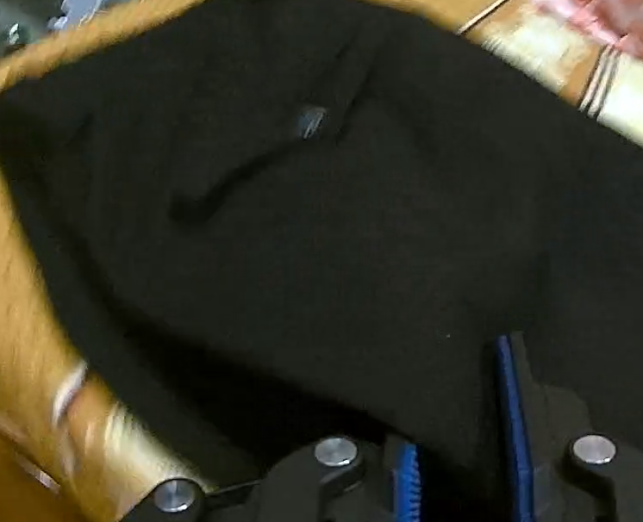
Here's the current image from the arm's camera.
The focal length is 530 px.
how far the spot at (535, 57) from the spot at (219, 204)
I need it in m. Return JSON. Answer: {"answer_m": 0.281}
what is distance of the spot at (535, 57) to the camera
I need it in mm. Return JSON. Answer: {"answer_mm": 333}
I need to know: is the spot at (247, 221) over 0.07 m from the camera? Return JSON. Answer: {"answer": true}
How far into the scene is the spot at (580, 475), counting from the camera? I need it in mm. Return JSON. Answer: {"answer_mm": 67}
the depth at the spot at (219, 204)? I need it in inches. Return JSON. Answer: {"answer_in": 6.2}
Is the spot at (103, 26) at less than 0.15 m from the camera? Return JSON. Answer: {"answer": false}
